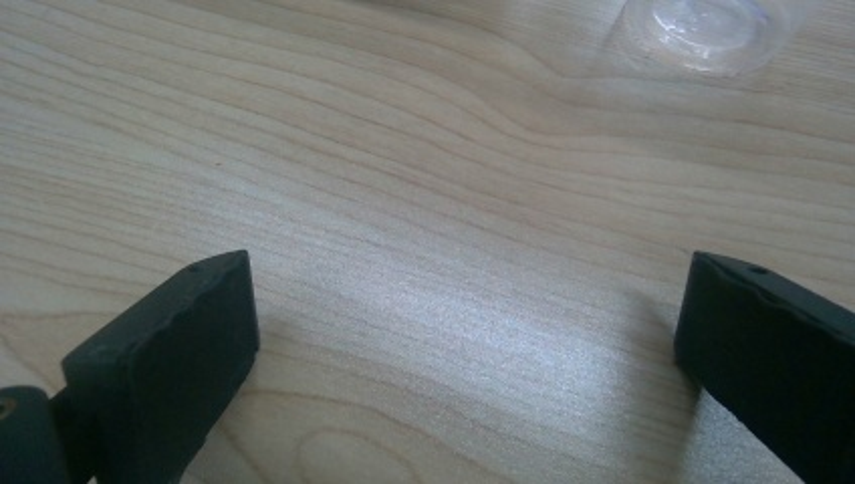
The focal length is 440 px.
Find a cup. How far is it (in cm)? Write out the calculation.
Location: (716, 37)
Edges: (626, 38), (791, 38)
Apparent size = 791 − 626 = 165 px
True size ≈ 5.3 cm
Depth = focal length × true size ÷ apparent size = 440 × 5.3 ÷ 165 = 14.1 cm
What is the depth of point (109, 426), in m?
0.055
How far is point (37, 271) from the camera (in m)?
0.106
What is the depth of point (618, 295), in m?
0.102
